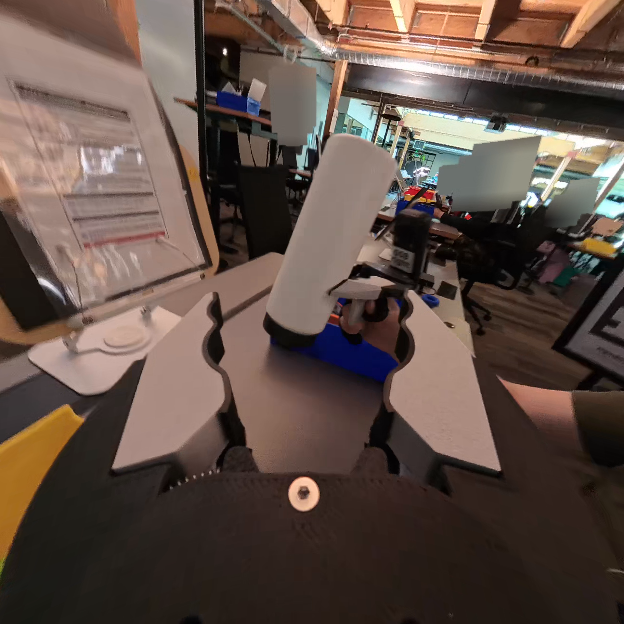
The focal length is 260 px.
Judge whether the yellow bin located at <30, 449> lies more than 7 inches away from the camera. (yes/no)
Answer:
yes
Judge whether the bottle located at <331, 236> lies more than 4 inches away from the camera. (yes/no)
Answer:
yes
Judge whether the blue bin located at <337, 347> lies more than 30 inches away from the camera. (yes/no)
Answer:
no
